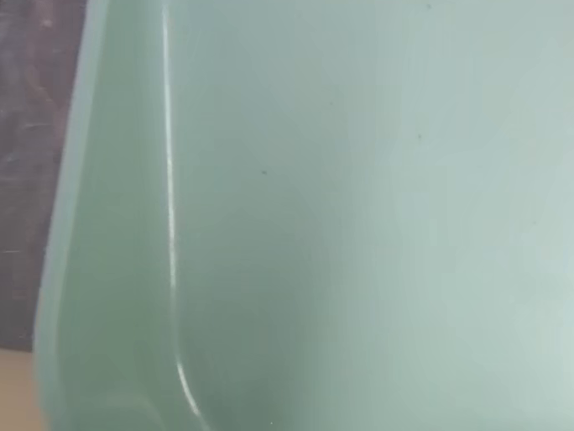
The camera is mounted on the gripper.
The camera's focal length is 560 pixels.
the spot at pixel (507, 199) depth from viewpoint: 0.108 meters
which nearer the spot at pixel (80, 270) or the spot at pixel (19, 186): The spot at pixel (80, 270)
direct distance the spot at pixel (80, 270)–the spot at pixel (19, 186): 0.406 meters
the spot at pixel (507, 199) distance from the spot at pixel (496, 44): 0.030 meters
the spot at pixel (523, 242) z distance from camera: 0.106 meters
